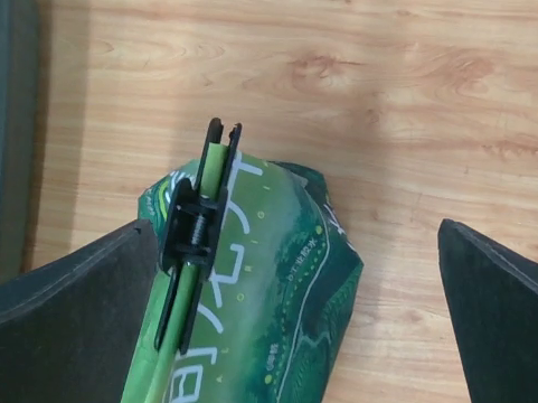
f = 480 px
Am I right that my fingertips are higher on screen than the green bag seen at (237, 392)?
yes
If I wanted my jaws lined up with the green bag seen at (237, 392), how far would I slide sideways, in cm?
left: 2.4 cm
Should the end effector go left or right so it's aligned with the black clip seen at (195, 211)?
left
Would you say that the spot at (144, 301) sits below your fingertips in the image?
yes
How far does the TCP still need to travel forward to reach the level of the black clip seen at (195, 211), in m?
~0.027 m
